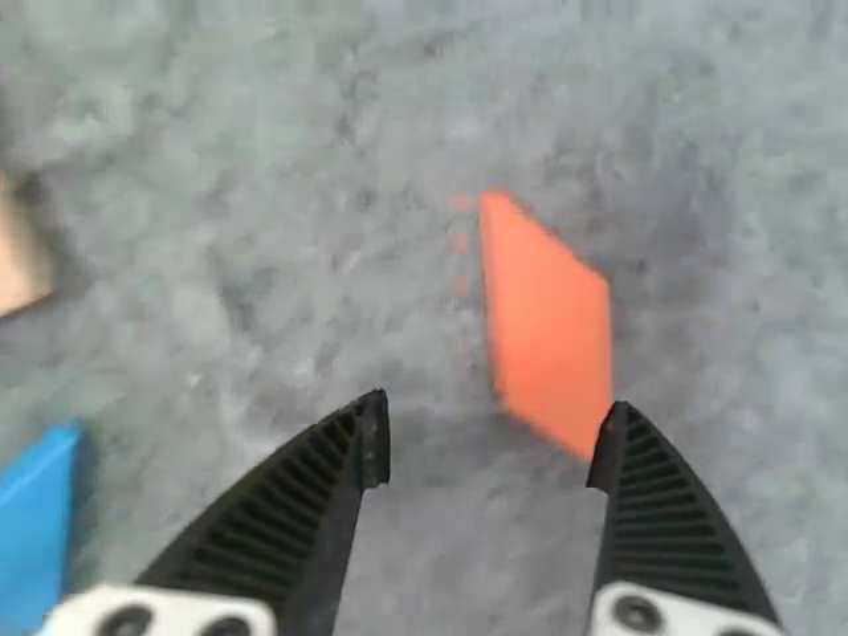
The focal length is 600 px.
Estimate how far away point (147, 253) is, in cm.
11.9
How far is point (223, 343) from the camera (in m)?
0.127
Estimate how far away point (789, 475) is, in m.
0.186
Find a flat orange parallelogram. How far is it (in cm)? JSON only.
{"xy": [546, 319], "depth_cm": 14.2}
